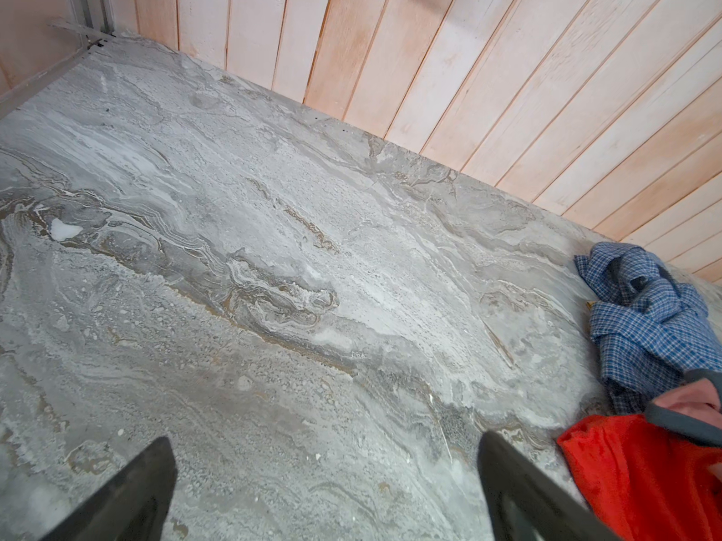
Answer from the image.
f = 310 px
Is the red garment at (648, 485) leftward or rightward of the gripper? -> right
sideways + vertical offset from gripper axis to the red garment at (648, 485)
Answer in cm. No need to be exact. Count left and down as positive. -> (-28, 18)
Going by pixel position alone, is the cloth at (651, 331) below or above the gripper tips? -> above
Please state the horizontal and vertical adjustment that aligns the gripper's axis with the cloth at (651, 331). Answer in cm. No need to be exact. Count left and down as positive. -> (-36, 12)
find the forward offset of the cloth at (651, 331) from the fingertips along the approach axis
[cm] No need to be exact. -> 21
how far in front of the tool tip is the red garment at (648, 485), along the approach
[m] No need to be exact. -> 0.09
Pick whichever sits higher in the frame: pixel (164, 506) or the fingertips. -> the fingertips
